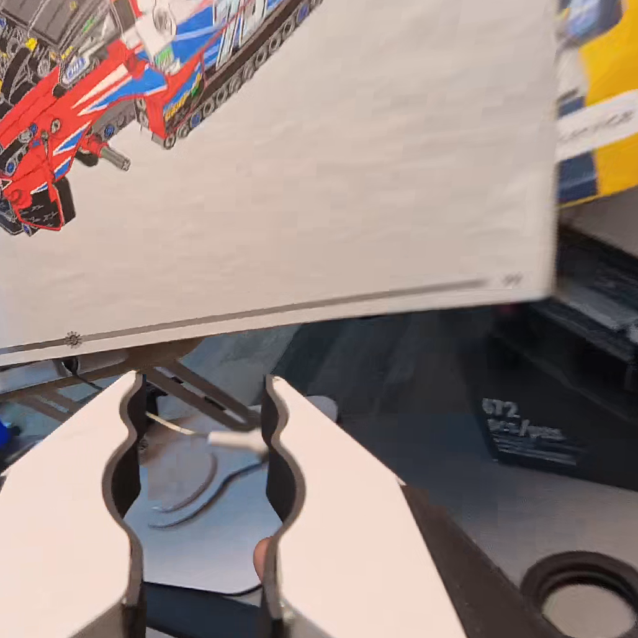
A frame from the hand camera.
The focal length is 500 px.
[INFO] depth of the spot at [77, 144]: 18.3 cm
[INFO] farther item, the spot at [166, 522] vs the spot at [12, 375]: the spot at [166, 522]
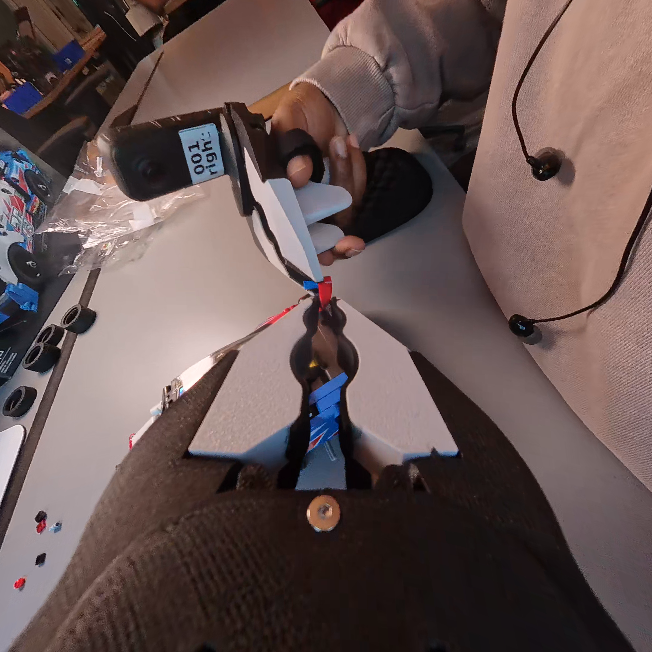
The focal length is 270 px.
[INFO] depth of the spot at [537, 2]: 14.8 cm
[INFO] farther item, the spot at [423, 372] vs the spot at [303, 168]: the spot at [303, 168]
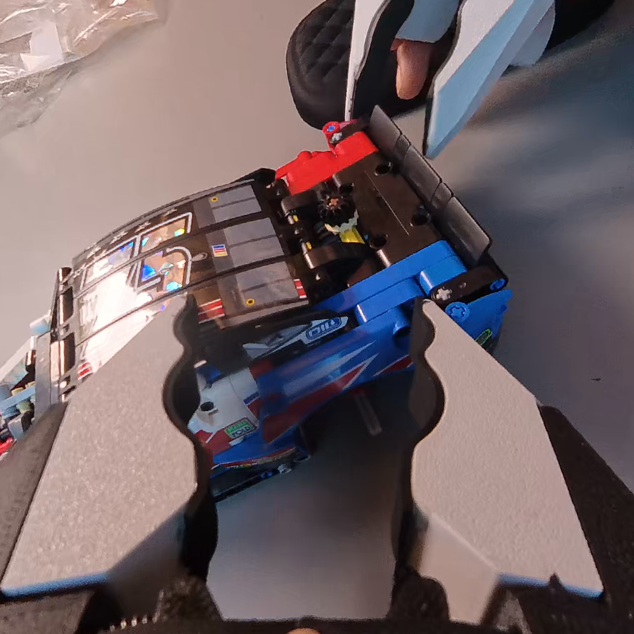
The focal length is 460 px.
[INFO] depth of the spot at [446, 210]: 16.3 cm
[INFO] farther item, the spot at [268, 262] vs the spot at [269, 152]: the spot at [269, 152]
